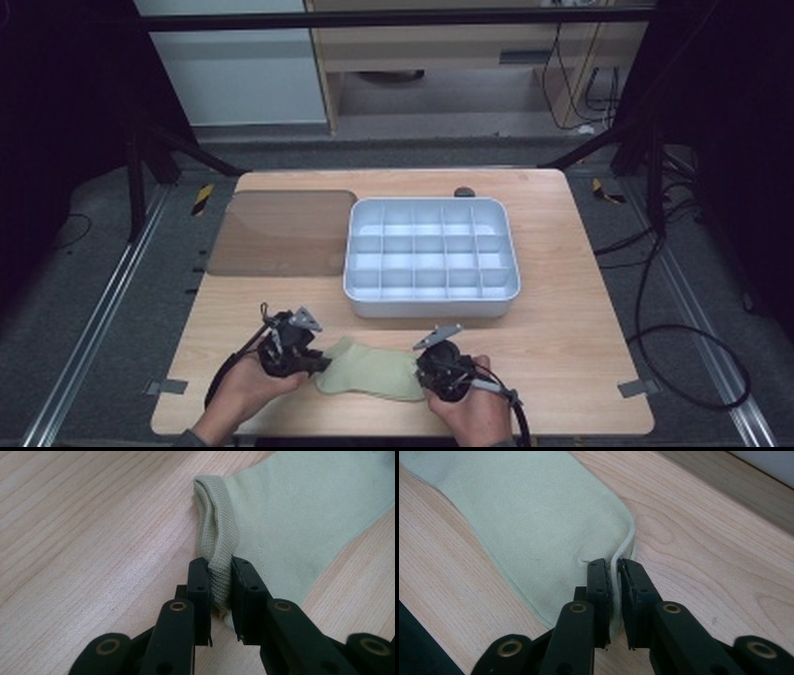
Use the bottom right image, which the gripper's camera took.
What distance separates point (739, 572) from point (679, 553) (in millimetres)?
34

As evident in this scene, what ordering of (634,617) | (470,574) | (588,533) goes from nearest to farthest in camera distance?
(634,617) → (588,533) → (470,574)

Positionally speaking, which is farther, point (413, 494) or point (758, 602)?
point (413, 494)

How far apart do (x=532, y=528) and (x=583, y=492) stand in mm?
34

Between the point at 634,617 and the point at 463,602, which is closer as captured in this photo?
the point at 634,617

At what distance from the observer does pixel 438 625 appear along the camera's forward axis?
0.12 m

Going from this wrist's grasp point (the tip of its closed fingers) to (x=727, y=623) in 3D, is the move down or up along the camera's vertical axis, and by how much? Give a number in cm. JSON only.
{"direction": "down", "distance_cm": 2.5}

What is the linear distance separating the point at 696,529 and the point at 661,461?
50 mm

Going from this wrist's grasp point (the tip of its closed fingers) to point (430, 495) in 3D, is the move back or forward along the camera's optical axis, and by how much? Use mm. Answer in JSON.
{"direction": "forward", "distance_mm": 25}

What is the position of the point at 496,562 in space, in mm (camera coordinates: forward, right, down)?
(123, -61, 0)

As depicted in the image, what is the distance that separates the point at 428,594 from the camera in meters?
0.12

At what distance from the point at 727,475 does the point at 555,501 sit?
0.11 metres

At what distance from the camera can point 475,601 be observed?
119 millimetres

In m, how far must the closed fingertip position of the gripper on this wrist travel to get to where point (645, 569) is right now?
0.02

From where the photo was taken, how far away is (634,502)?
12.5 centimetres

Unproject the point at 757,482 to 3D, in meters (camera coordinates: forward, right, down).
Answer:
(0.122, 0.098, -0.049)

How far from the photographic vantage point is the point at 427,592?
0.12 metres

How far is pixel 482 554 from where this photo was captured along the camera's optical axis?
0.12 meters

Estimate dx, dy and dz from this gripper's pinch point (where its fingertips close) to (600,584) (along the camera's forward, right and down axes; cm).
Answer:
(-3.4, -0.7, 0.2)

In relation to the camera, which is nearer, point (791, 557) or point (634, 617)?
point (634, 617)

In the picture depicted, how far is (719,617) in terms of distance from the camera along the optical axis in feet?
0.35

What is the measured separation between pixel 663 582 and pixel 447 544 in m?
0.14

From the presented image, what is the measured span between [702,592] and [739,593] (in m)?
0.02

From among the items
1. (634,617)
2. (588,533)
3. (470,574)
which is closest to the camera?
(634,617)

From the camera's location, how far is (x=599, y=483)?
12.7cm

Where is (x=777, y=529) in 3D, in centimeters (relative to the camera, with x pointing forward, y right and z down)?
(11.5, 10.4, -1.9)

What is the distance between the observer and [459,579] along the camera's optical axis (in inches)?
4.83
